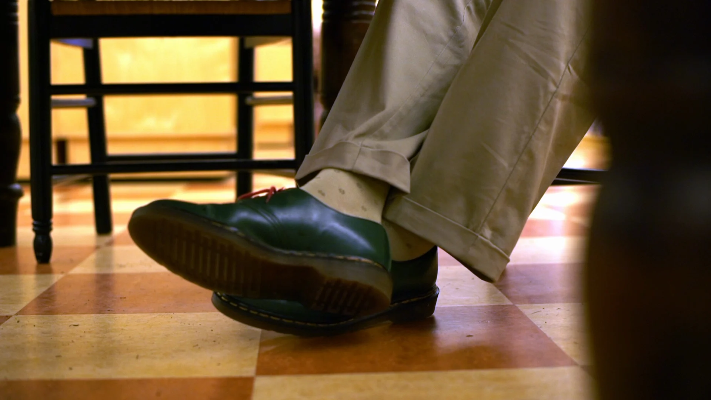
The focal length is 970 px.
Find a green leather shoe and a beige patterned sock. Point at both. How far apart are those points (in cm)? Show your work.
Green leather shoe: at (273, 250), depth ≈ 94.7 cm
Beige patterned sock: at (350, 193), depth ≈ 103.5 cm
Gap in the image plane ≈ 9.3 cm
Depth gap = 103.5 - 94.7 = 8.8 cm
Straight-line distance = sqrt(gap in the image plane^2 + depth gap^2) = sqrt(9.3^2 + 8.8^2) = 12.8 cm
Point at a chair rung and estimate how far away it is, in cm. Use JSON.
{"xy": [173, 166], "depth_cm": 159.6}
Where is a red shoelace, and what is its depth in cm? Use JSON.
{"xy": [261, 191], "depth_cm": 104.3}
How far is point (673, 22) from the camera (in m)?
0.61
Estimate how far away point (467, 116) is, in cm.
102.6
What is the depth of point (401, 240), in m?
1.09
